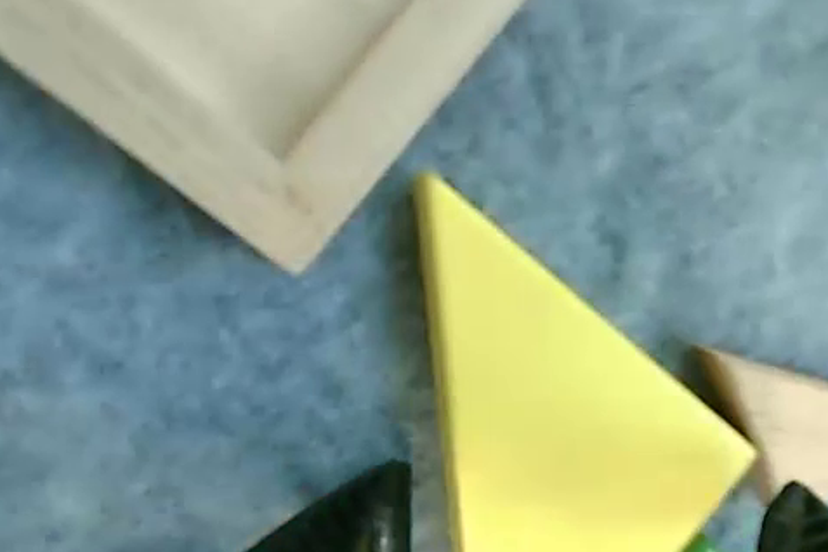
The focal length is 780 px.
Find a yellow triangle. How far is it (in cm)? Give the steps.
Location: (589, 466)
Endpoints: (446, 469), (738, 437)
Size in the image = √((738 - 446)² + (469 - 437)²) = 294 px
True size ≈ 4.6 cm
Distance = focal length · true size / size in the image = 780 · 4.6 / 294 = 12.2 cm
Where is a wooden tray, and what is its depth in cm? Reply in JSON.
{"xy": [264, 61], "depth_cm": 9.5}
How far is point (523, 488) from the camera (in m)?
0.113
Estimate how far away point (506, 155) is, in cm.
10.8
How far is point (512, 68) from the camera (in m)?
0.105
